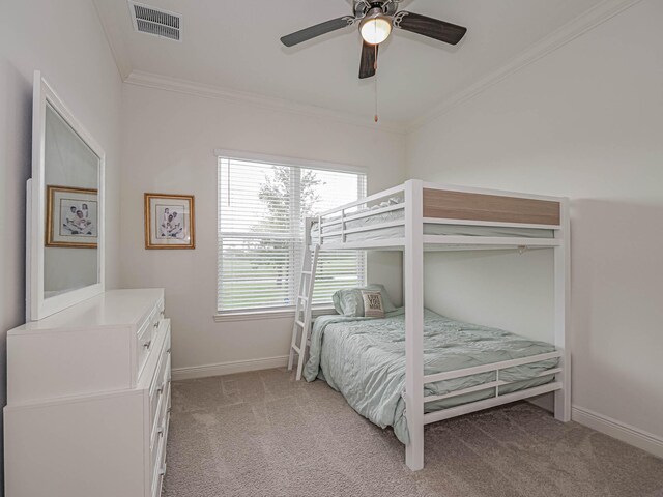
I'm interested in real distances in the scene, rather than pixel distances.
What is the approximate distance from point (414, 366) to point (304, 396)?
1.30 meters

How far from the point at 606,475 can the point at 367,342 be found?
4.88 ft

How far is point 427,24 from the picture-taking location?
5.91 ft

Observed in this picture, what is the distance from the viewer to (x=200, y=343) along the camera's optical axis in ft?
10.2

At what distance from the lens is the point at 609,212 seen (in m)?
2.12

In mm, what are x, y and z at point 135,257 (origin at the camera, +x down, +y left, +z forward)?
(77, 1714, 2896)

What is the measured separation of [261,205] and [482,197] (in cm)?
218

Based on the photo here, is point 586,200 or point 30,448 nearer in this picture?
point 30,448

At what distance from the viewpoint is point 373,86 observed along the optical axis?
314cm

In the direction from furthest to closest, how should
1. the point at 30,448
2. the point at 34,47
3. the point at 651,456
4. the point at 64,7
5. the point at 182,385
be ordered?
the point at 182,385
the point at 651,456
the point at 64,7
the point at 34,47
the point at 30,448

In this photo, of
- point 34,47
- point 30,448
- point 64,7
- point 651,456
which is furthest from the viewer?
point 651,456

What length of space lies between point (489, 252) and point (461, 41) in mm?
1715

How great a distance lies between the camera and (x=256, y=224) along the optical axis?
133 inches

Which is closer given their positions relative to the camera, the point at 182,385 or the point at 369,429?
the point at 369,429

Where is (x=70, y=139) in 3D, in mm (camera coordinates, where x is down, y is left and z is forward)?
(-510, 1216, 1549)

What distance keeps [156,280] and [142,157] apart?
3.58ft

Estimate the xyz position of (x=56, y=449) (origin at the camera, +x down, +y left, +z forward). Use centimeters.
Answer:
(64, 88, 106)

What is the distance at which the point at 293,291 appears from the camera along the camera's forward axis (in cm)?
354

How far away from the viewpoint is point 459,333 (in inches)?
107

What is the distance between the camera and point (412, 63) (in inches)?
110

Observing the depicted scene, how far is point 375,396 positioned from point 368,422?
0.29 m

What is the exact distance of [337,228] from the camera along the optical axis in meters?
2.77

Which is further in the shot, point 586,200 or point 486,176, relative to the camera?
point 486,176
